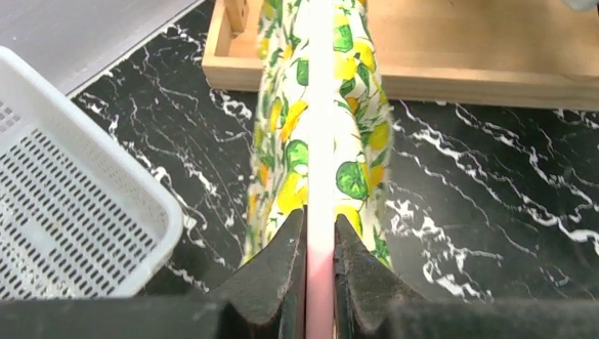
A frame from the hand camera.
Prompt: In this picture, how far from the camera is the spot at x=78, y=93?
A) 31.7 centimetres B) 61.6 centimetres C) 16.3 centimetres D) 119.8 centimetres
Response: B) 61.6 centimetres

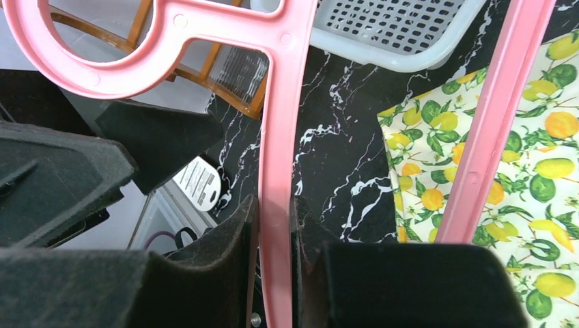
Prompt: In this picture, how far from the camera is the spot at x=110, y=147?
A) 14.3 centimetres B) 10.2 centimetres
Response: B) 10.2 centimetres

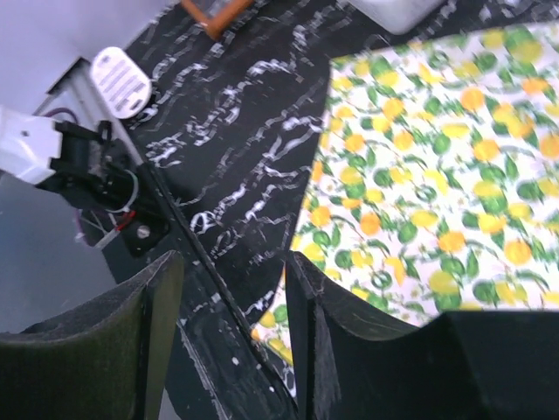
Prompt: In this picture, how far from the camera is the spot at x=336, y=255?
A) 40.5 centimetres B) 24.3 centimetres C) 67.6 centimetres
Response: A) 40.5 centimetres

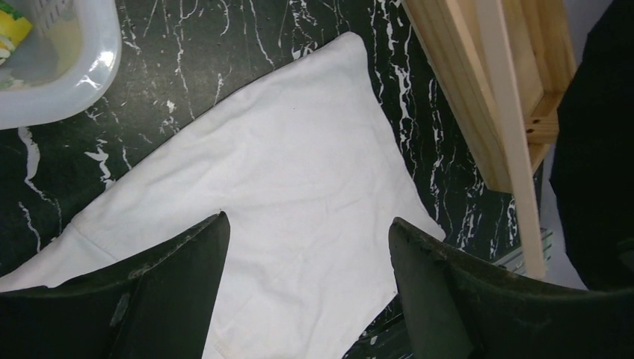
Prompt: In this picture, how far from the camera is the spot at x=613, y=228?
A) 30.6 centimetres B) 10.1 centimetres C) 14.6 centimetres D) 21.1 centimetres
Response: A) 30.6 centimetres

